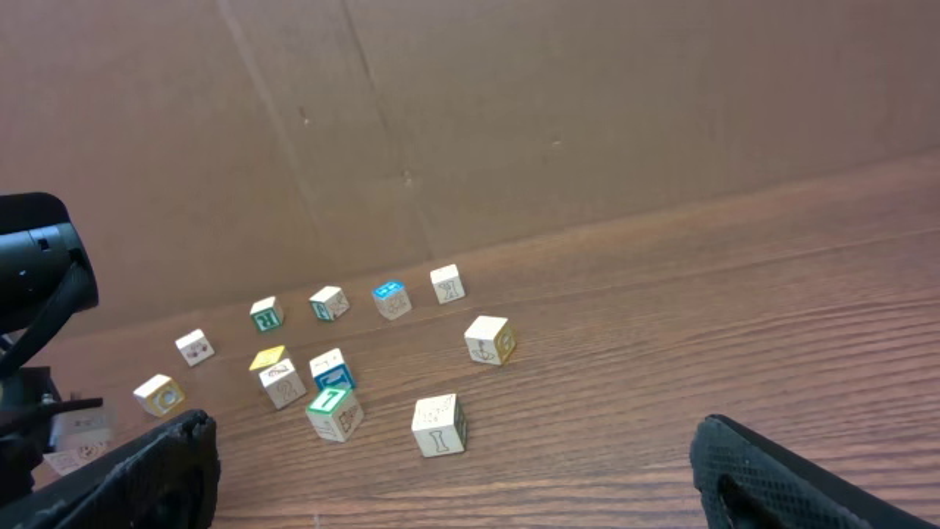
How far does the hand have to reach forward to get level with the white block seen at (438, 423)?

In the pointing direction, the distance still to close between the jaws and the white block seen at (438, 423) is 0.179 metres.

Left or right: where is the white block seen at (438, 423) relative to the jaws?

Relative to the gripper, the white block seen at (438, 423) is on the left.

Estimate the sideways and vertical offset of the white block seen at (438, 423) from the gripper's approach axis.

To line the gripper up with the white block seen at (438, 423) in its own frame, it should move 0.020 metres left and 0.165 metres down.

